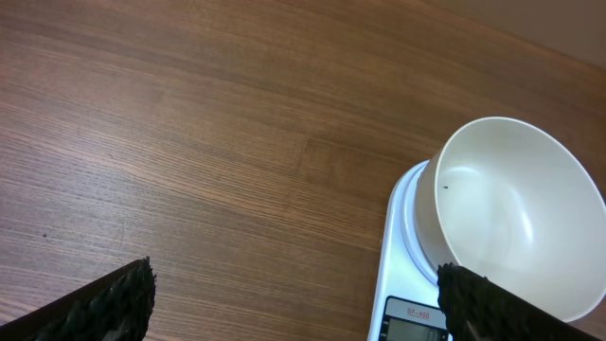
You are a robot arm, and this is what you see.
> Sideways move to line up with the white bowl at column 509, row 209, please.
right 212mm
> how far to strafe and how far to raise or lower to aim at the small white digital scale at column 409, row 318
right 97mm, then down 172mm
> Tell me the along-axis distance from the gripper's tips to the small white digital scale.
121mm
> In this picture, how far from the camera is the white bowl?
313mm
